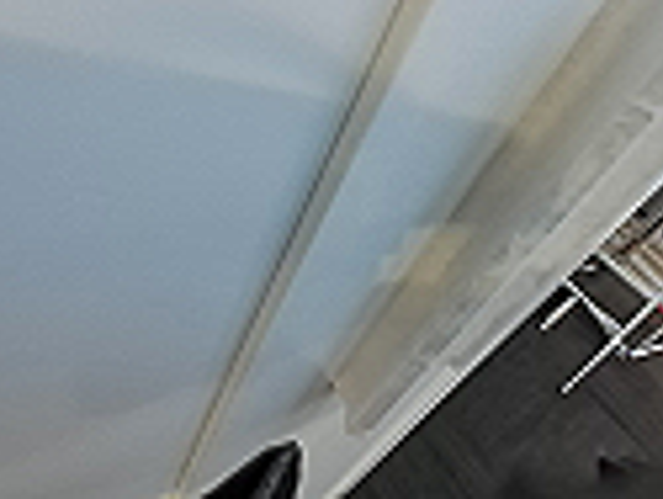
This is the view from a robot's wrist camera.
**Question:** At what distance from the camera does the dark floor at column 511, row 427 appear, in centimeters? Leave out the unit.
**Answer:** 144.2

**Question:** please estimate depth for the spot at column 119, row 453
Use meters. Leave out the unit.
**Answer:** 0.154

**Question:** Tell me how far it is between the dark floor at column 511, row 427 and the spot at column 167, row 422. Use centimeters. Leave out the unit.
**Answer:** 151.0

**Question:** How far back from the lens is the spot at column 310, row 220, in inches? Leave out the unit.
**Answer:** 4.8

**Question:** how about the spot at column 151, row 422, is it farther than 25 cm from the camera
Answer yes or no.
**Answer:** no

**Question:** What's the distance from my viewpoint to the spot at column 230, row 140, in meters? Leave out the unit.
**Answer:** 0.089

